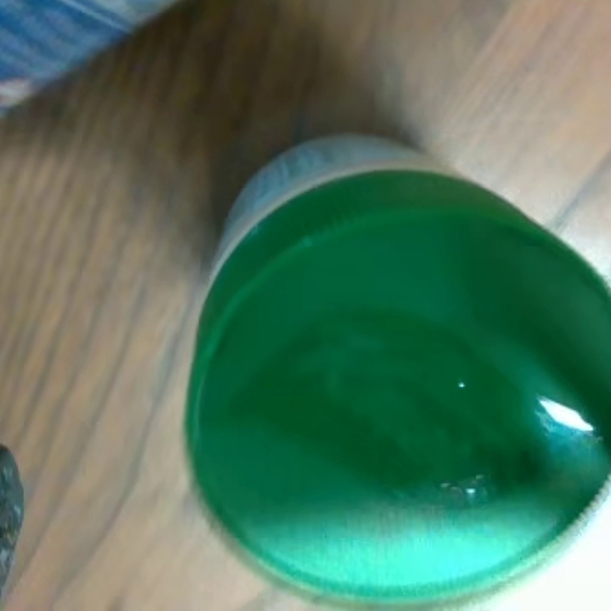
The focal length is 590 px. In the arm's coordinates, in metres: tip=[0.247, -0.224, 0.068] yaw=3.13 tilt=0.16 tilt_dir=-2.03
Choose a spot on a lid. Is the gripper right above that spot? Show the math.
Lid: pixel (409, 383)
Spot straight below the gripper: (308, 497)
Gap right in the image ≈ 0.014 m
Gap up in the image ≈ 0.024 m
Image right, in the arm's axes = (cos(yaw), sin(yaw)) = (cos(3.13), sin(3.13)) = (-1.000, 0.012)
Image up, in the arm's axes = (-sin(yaw), cos(yaw)) = (-0.012, -1.000)
Move = gap right · image right + gap up · image up = 0.014 · (-1.000, 0.012) + 0.024 · (-0.012, -1.000) = (-0.014, -0.024) m
Target = tip + move = (0.247, -0.224) + (-0.014, -0.024) = (0.233, -0.248) m
Length of the move = √((-0.014)² + (-0.024)²) = 0.028 m
Lined up (within 0.02 m)? 0.028 ≥ 0.02, so no
